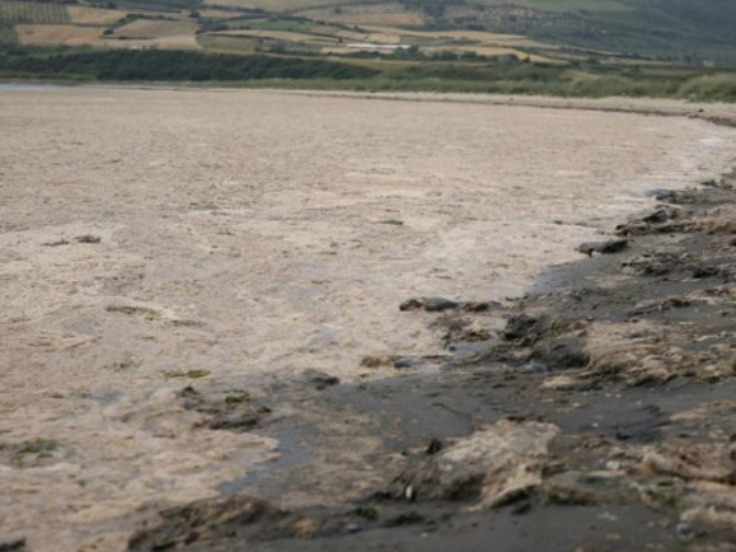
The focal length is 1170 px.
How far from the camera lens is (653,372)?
6.32 m

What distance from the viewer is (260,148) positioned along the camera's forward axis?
22.6 m

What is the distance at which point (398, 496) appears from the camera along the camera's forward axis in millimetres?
4788

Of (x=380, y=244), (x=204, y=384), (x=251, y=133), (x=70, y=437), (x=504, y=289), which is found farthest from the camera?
(x=251, y=133)

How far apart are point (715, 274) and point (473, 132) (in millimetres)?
20885

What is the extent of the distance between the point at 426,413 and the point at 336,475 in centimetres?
101

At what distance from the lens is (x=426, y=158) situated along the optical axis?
69.5 feet

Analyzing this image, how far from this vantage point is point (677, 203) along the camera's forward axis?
47.7 feet

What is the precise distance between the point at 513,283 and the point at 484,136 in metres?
18.3

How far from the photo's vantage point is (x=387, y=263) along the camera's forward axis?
34.6 ft

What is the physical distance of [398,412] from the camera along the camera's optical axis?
6180 mm

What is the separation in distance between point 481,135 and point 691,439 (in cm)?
2350

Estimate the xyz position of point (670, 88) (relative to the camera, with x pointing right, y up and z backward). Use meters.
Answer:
(14.10, 8.74, -53.81)

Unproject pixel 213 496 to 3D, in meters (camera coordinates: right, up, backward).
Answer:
(-0.65, -0.93, -4.99)

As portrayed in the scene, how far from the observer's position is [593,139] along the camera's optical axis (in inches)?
1065

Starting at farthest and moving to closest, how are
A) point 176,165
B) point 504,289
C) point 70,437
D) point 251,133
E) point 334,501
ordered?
point 251,133
point 176,165
point 504,289
point 70,437
point 334,501

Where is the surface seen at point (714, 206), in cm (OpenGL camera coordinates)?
(415, 83, -1385)

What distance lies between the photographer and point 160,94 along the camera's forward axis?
59240mm

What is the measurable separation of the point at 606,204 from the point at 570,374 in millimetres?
8654

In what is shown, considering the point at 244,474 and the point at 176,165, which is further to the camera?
the point at 176,165

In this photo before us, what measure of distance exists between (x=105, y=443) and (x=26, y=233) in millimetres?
6424

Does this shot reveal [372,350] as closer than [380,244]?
Yes

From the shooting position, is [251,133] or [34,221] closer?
[34,221]
